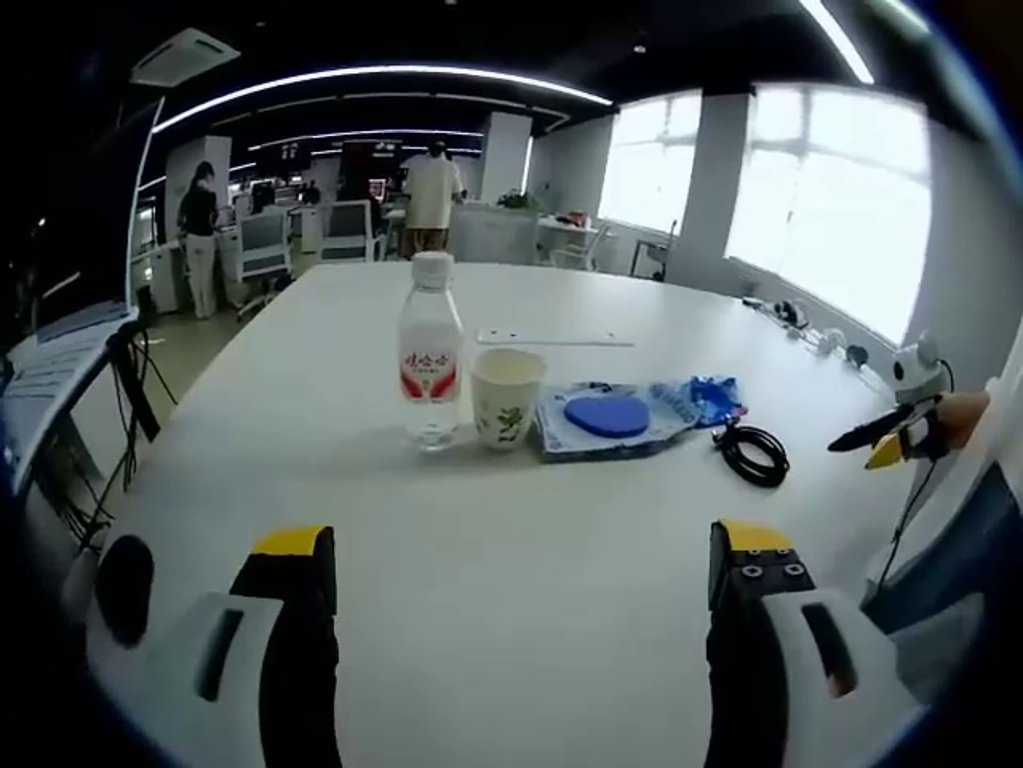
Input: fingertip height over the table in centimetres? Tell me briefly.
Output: The drop is 11.9 centimeters.
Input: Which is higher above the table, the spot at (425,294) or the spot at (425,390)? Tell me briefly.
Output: It's the spot at (425,294).
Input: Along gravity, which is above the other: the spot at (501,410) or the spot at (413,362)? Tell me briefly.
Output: The spot at (413,362) is higher.
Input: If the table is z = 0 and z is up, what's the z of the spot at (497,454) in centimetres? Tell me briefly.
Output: Its height is 0.0 centimeters.
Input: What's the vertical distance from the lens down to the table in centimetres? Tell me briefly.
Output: The camera is at 22.5 centimeters.
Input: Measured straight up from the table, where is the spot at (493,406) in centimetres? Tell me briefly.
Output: Its height is 5.6 centimeters.
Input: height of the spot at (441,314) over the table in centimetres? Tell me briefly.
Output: It's 13.5 centimeters up.
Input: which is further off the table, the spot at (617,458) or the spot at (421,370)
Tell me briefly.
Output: It's the spot at (421,370).
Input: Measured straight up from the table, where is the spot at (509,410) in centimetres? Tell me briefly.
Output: Its height is 5.4 centimeters.
